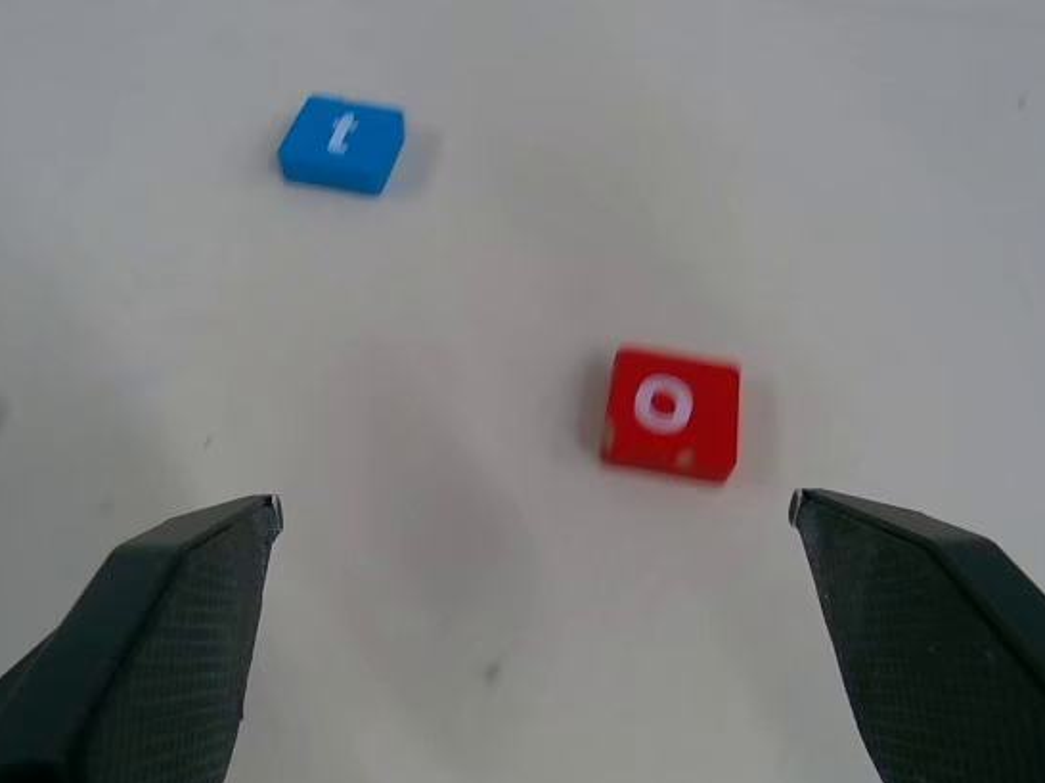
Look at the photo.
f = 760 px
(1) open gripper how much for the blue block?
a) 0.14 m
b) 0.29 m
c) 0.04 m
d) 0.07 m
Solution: c) 0.04 m
